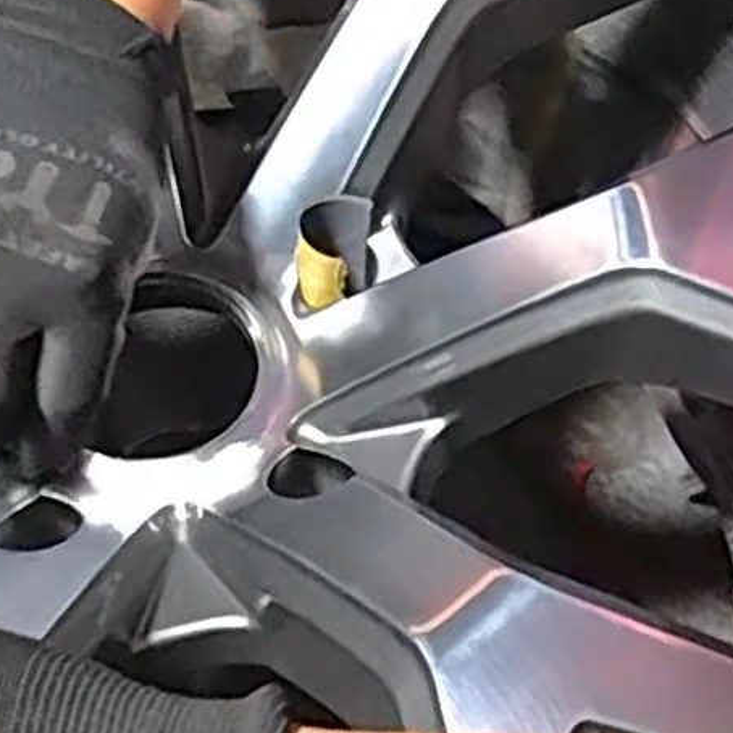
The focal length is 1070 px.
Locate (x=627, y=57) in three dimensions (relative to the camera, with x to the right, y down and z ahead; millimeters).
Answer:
(126, -149, 509)

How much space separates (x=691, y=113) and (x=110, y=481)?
1.021 feet

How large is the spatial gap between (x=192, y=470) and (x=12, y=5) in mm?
158

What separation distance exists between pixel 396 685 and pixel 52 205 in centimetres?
15.1

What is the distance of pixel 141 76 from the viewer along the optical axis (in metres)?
0.320

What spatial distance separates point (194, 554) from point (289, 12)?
0.344 metres

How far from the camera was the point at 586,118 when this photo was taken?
1.813 ft

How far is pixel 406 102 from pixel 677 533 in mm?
471

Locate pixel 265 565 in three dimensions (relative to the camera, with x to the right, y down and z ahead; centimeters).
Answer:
(-2.8, 5.4, 30.3)

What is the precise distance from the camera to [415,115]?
379mm

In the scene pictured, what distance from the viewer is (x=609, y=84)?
52.6 cm

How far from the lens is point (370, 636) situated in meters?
0.262

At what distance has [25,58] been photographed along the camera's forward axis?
0.313 metres

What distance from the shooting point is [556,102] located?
56.5cm

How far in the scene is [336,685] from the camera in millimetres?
314

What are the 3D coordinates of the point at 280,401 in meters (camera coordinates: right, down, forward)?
(-0.031, 0.012, 0.383)

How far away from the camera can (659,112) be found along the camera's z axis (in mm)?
507

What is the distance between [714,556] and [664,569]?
34mm
